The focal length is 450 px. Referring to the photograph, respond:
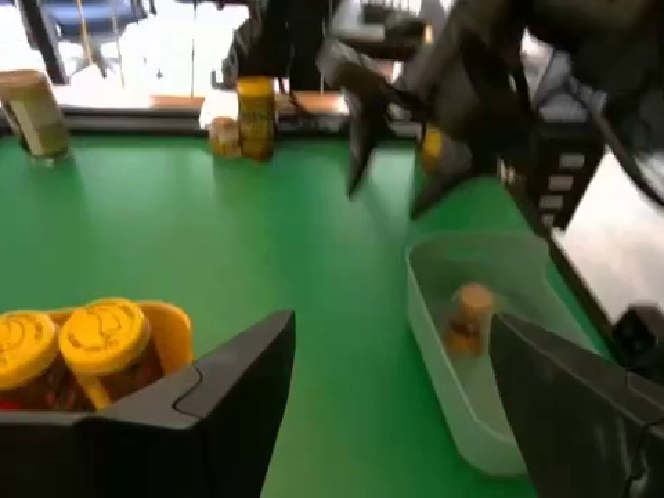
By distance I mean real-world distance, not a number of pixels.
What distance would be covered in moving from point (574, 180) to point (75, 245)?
780 mm

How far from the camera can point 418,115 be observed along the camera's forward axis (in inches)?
12.89

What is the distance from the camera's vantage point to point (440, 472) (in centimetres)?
32.7

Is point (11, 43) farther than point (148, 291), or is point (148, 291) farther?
point (11, 43)

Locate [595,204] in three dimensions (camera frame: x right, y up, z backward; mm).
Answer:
(1346, 230, -2213)

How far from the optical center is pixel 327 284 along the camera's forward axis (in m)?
0.47

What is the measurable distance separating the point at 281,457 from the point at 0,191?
48.5cm

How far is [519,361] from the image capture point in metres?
0.09

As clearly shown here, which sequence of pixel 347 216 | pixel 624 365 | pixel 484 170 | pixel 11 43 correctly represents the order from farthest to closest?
pixel 11 43 → pixel 347 216 → pixel 624 365 → pixel 484 170

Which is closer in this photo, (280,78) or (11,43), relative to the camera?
(280,78)

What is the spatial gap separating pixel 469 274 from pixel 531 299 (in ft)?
0.22

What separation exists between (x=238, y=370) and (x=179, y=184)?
1.825ft

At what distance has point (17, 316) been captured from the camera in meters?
0.28

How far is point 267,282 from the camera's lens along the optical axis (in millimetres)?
464

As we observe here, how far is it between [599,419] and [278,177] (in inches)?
22.71

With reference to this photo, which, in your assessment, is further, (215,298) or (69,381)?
(215,298)

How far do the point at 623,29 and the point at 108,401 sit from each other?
1.251 feet

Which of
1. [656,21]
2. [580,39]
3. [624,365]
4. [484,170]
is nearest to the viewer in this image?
[656,21]

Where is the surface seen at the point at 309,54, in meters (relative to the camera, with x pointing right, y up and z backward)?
(-0.046, 0.399, -0.924)

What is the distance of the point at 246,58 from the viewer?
0.60 m

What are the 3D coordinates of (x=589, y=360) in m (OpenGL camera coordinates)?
(0.044, -0.019, -0.073)

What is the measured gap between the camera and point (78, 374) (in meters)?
0.27

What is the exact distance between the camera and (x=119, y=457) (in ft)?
0.14
